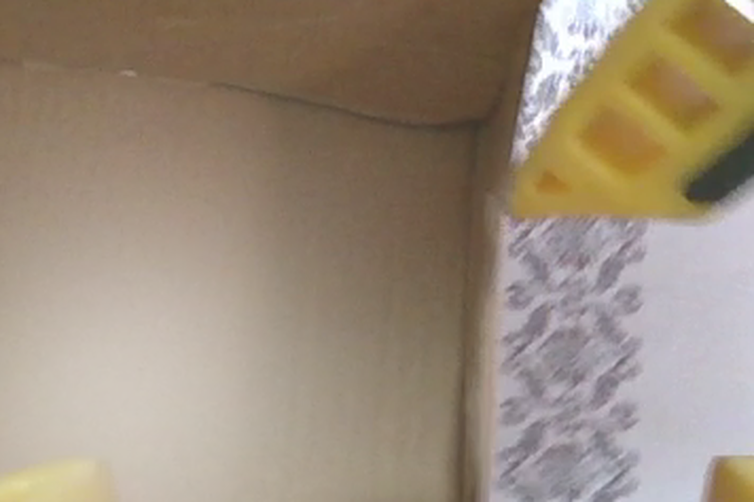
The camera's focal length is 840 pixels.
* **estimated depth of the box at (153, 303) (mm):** 152
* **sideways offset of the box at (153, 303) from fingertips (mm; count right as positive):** -47
